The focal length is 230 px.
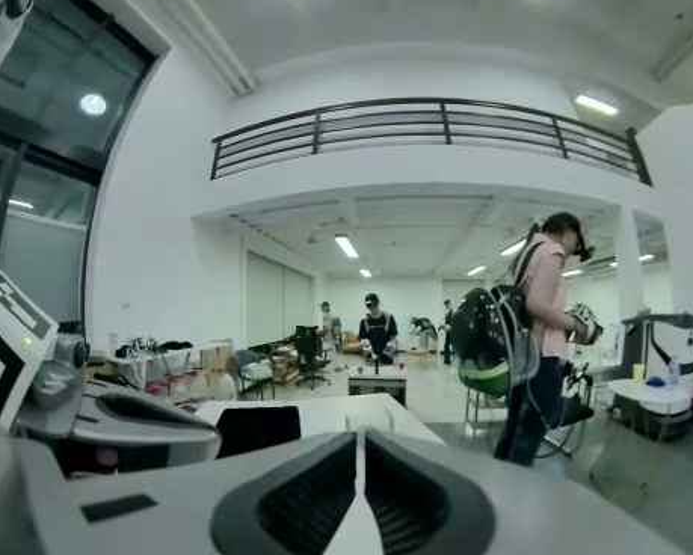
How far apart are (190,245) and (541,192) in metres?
4.147

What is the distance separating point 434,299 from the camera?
518.0 cm

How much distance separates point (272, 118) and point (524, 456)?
13.291ft

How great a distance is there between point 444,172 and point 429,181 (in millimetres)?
190

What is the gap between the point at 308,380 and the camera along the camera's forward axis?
13.531ft

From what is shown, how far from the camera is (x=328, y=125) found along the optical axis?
8.699 feet

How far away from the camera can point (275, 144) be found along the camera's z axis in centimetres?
278.3

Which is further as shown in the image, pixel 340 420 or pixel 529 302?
pixel 529 302

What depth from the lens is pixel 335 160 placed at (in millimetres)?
2373

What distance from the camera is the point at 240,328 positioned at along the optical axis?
3.513 meters

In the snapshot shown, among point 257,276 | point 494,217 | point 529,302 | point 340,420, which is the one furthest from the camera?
point 257,276

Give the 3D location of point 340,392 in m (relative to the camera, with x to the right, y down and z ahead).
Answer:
(-0.116, 1.866, 3.399)

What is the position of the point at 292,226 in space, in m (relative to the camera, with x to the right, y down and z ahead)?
(-0.927, -0.875, 3.910)

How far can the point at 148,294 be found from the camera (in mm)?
2064

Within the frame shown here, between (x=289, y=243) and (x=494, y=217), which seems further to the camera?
(x=289, y=243)

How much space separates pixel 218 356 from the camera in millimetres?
2305

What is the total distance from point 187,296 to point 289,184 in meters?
1.825
